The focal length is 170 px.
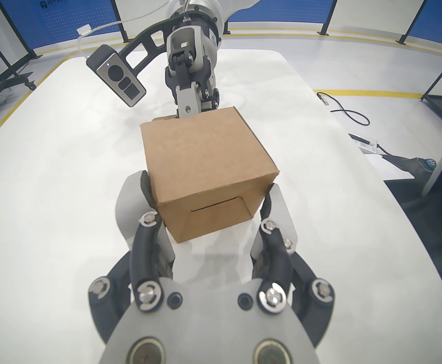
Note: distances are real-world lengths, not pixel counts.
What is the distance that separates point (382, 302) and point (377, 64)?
2852 mm

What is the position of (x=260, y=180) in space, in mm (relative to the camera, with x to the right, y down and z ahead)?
(32, -3, 106)

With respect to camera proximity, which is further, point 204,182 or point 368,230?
point 368,230

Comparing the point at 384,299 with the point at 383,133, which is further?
the point at 383,133

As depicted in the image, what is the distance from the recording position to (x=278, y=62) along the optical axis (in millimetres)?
399

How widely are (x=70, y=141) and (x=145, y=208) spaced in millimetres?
243

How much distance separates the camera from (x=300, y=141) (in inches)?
9.59

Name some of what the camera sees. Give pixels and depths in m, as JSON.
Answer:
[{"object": "carton", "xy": [200, 154], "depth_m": 0.114}]

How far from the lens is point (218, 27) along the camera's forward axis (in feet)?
0.67

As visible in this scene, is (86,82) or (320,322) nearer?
(320,322)

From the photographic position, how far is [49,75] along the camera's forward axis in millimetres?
362

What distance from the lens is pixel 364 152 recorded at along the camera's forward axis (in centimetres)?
93.8

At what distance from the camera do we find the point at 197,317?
0.174 feet

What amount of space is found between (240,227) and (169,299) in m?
0.12

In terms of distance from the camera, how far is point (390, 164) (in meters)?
0.53

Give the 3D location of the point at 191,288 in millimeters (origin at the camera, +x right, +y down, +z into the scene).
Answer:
(-17, 88, 139)

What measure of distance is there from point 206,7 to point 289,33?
10.318 feet

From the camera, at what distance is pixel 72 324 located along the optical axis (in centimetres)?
12.1
